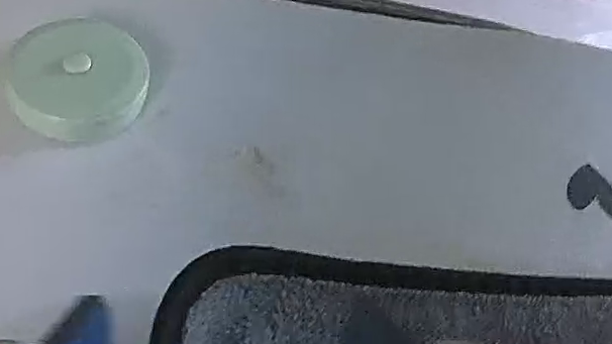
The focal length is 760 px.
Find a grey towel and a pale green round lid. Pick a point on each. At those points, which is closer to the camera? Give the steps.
Grey towel: at (584, 342), depth ≈ 22.1 cm
Pale green round lid: at (77, 82), depth ≈ 25.2 cm
Comparison: 22.1 < 25.2
Answer: grey towel
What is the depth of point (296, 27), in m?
0.31
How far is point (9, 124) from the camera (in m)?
0.25
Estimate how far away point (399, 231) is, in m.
0.25
